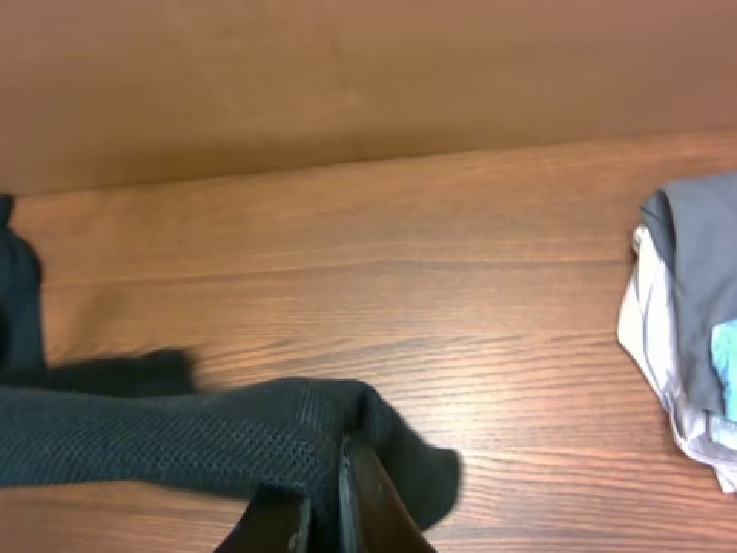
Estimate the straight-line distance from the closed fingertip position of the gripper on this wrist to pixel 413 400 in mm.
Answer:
470

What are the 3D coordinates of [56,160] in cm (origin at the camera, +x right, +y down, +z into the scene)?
(-44.5, -16.5, 66.9)

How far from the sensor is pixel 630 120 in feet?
2.021

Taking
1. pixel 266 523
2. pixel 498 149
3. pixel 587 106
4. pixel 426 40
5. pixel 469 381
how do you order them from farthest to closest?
pixel 498 149 > pixel 587 106 > pixel 469 381 > pixel 426 40 > pixel 266 523

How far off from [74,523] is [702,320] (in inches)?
26.76

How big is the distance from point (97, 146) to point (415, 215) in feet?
1.435

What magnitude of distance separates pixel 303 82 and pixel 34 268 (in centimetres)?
49.2

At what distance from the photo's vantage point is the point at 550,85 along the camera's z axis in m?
0.562

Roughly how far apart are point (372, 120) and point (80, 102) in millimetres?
348

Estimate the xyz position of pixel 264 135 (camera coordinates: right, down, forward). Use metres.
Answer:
(-0.135, -0.182, 0.634)

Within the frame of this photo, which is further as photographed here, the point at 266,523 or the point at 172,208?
the point at 172,208

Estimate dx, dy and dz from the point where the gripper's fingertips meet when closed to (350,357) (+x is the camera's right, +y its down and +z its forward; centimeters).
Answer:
(-1.3, 5.9, 48.5)

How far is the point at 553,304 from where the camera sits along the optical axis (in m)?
0.571

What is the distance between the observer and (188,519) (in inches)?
20.84

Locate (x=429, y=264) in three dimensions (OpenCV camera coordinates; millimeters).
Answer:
(72, -14, 614)

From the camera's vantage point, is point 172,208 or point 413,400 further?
point 172,208

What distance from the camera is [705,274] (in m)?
0.466

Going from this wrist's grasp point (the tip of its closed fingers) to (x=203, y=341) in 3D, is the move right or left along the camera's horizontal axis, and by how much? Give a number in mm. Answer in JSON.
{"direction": "left", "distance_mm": 201}

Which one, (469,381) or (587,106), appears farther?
(587,106)

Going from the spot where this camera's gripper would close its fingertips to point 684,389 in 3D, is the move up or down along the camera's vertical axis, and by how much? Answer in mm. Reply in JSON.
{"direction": "down", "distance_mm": 64}

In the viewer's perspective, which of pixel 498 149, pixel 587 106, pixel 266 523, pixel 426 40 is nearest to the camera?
pixel 266 523

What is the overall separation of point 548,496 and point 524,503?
2.4 cm

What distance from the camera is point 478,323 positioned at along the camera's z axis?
1.887ft

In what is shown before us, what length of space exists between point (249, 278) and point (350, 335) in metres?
0.159

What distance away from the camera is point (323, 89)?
56.0 cm

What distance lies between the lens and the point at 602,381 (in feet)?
1.742

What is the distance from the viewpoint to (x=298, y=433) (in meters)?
0.086
